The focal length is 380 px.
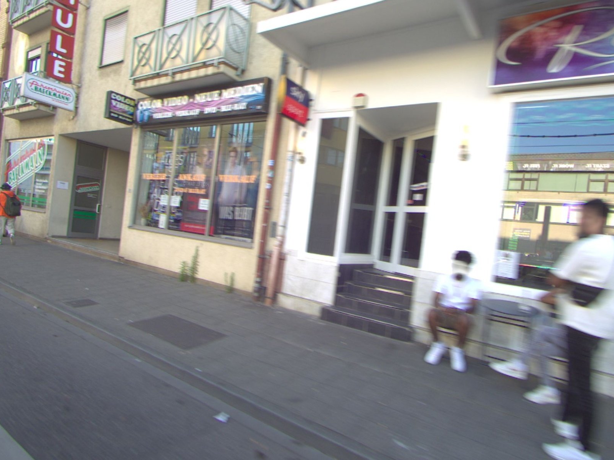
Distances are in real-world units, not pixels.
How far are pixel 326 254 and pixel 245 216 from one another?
2.30 meters

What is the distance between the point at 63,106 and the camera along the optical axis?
10842mm

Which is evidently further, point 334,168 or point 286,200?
point 286,200

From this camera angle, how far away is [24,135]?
43.9 ft

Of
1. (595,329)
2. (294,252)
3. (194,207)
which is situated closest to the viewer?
(595,329)

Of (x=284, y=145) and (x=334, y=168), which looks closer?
(x=334, y=168)

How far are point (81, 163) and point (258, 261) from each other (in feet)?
29.3

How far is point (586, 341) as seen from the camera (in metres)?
2.56

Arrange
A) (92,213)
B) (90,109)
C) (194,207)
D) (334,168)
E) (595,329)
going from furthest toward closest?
1. (92,213)
2. (90,109)
3. (194,207)
4. (334,168)
5. (595,329)

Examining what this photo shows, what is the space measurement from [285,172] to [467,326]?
3.80m

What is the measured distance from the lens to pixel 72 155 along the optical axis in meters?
12.2

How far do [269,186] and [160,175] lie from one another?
415 centimetres

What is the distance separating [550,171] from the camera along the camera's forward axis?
8492 mm

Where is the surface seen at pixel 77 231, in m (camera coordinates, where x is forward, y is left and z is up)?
(12.49, 7.39, -0.06)

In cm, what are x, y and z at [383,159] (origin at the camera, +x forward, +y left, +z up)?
(674, -138, 121)

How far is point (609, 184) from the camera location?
27.0 ft

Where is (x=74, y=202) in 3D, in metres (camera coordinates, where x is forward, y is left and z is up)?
(12.35, 7.40, 0.83)

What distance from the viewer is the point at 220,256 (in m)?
7.33

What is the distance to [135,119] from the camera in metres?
9.21

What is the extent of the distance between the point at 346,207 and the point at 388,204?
4.52 ft

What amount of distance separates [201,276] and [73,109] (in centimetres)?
704

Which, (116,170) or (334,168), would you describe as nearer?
(334,168)

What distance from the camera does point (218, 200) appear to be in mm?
8074
